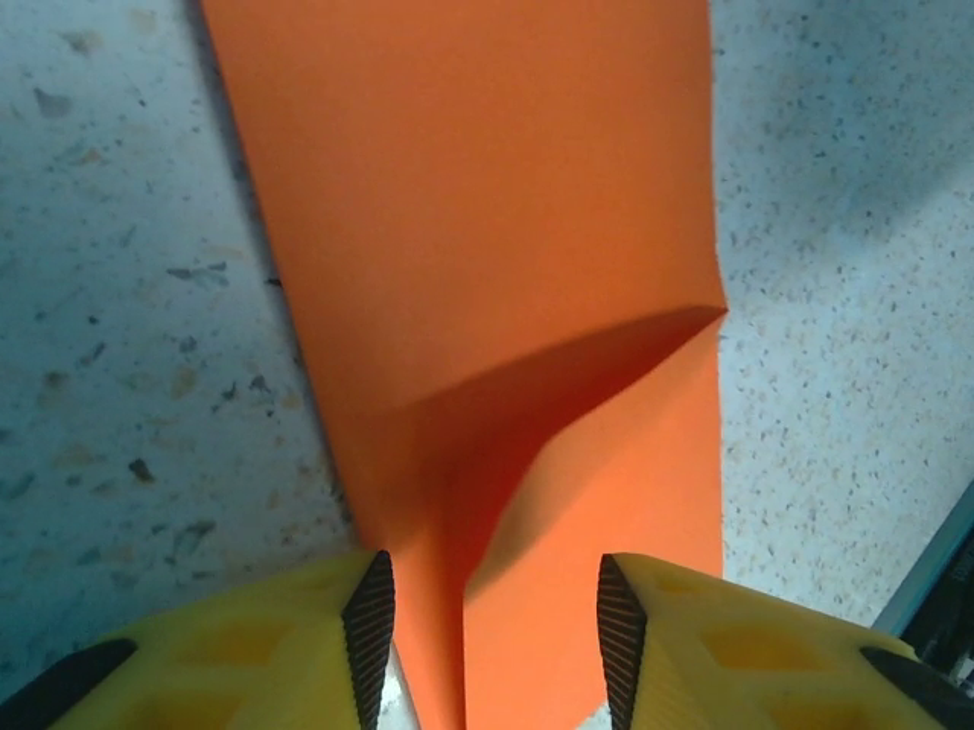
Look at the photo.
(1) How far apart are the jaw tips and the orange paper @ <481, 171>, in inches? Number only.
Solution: 2.6
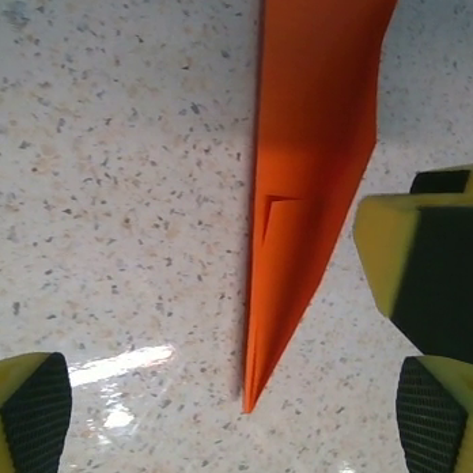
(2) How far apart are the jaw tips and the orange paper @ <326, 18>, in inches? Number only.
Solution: 7.6
